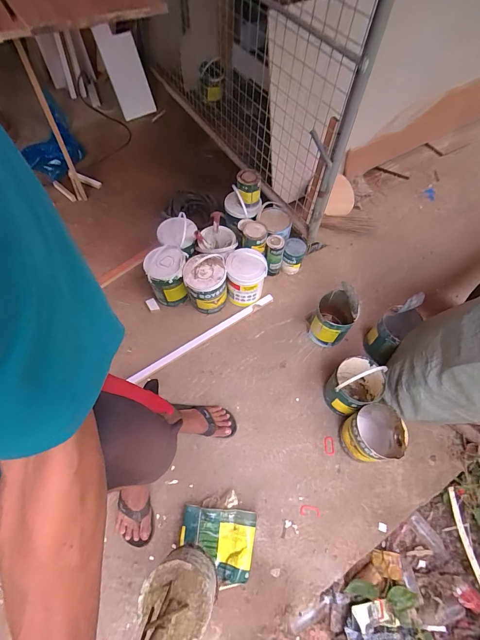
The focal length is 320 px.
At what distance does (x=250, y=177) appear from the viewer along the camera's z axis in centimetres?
135.9

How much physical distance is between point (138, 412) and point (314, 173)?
3.570 feet

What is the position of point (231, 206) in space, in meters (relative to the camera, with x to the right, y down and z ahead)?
(-0.037, -0.531, 1.491)

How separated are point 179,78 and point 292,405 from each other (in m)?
1.86

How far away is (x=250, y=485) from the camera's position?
3.634 ft

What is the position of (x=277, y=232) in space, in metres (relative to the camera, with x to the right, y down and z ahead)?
(0.163, -0.378, 1.386)

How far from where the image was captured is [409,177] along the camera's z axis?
1751 mm

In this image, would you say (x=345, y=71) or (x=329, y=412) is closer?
(x=345, y=71)

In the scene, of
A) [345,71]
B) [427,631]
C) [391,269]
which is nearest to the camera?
[345,71]

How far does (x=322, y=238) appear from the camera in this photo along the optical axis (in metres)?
1.62

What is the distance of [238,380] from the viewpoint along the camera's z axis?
4.268 ft

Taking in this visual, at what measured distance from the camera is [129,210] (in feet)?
6.31

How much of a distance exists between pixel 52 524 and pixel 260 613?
1.01 m

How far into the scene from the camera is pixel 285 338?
138.7 centimetres

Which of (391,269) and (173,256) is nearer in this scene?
(173,256)

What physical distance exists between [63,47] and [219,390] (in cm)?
219.4

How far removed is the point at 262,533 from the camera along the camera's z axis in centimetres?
104.5

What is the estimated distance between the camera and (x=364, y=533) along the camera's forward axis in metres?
1.04

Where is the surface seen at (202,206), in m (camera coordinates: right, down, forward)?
(-0.193, -0.590, 1.658)

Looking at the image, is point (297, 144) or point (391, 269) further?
point (391, 269)

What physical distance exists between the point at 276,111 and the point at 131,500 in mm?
1492

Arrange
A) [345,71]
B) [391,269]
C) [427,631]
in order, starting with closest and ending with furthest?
[345,71]
[427,631]
[391,269]

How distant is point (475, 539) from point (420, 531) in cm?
20.0
